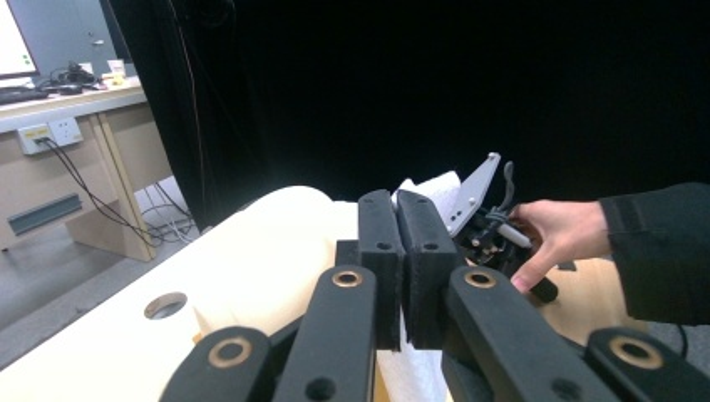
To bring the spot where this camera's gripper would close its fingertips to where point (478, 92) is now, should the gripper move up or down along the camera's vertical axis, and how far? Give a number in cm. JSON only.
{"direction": "up", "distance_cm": 25.5}

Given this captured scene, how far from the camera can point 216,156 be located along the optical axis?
1.34 metres

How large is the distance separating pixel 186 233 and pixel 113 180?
0.45 m

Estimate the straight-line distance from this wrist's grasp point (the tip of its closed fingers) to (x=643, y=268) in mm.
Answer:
270

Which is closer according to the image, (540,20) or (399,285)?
(399,285)

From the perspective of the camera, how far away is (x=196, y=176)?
50.85 inches

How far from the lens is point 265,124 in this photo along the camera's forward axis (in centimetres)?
125.1

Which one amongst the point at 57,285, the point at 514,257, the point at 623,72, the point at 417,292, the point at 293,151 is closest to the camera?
the point at 417,292

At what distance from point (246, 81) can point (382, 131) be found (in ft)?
1.86

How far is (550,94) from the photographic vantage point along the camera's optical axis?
2.485 feet

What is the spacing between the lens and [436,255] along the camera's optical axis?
0.256 ft

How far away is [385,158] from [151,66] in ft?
2.50

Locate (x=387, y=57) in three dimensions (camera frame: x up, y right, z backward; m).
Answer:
(0.358, 0.080, -0.903)

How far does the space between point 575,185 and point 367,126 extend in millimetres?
527

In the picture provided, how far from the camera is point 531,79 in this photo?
2.503 feet

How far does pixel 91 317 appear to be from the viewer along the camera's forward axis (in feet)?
1.43

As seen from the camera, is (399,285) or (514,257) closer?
(399,285)

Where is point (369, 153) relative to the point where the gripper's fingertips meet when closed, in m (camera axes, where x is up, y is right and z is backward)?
(0.145, 0.030, -0.927)

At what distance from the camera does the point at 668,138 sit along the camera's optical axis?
0.69 meters

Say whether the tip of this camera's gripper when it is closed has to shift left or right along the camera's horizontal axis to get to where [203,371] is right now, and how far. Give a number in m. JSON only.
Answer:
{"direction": "left", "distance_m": 0.032}

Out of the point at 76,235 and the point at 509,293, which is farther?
the point at 76,235

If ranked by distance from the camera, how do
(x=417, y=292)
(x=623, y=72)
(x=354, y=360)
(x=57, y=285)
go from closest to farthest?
(x=354, y=360) → (x=417, y=292) → (x=623, y=72) → (x=57, y=285)

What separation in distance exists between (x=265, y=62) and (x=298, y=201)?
1.12m

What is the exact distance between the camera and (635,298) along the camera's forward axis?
0.944ft

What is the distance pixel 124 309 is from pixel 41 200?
3.643 ft

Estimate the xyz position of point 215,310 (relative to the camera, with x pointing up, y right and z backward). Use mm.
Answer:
(-38, -48, -125)

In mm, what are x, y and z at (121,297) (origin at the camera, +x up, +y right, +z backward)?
(-125, -304, -469)
